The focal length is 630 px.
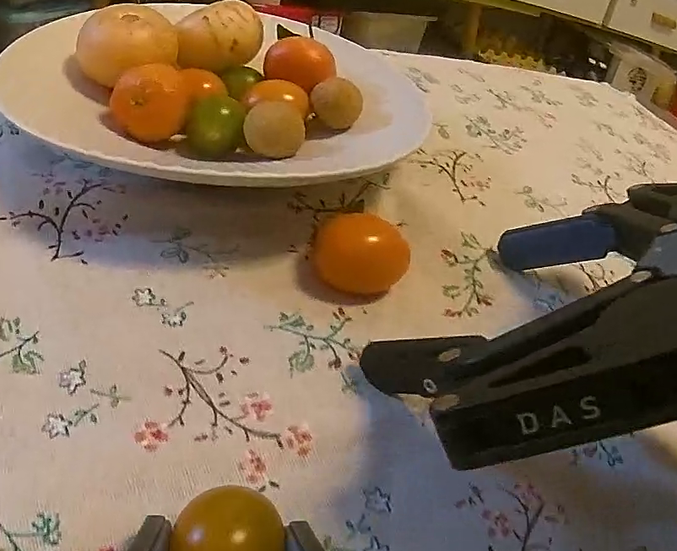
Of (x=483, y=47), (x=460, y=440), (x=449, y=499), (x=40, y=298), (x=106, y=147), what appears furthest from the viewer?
(x=483, y=47)

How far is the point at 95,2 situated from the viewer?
1032mm

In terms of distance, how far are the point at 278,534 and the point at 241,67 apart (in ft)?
0.851

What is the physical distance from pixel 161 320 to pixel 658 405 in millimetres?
164

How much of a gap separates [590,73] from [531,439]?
1.705 metres

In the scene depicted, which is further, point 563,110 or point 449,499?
point 563,110

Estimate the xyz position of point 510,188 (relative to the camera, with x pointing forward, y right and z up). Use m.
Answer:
(0.348, 0.098, 0.051)

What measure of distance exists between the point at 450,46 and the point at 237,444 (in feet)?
4.841

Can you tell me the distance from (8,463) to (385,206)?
0.204m

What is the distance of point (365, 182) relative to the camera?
308 millimetres

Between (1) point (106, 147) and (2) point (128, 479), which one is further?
(1) point (106, 147)

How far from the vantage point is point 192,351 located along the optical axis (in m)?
0.210

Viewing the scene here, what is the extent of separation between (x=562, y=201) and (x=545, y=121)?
0.400 ft

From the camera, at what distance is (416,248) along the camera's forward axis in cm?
28.5

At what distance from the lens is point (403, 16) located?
1325mm

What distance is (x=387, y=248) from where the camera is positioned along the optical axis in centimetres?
24.6

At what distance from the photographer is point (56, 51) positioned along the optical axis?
299 mm

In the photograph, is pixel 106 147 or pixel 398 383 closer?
pixel 398 383

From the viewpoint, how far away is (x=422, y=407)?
0.709 feet

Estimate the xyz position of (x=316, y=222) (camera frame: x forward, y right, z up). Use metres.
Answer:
(0.282, -0.010, 0.024)

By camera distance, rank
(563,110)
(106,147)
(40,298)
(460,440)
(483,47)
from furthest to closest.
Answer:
(483,47)
(563,110)
(106,147)
(40,298)
(460,440)

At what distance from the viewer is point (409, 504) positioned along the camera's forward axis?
0.184 m

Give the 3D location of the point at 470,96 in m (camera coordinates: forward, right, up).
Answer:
(0.446, 0.100, 0.133)
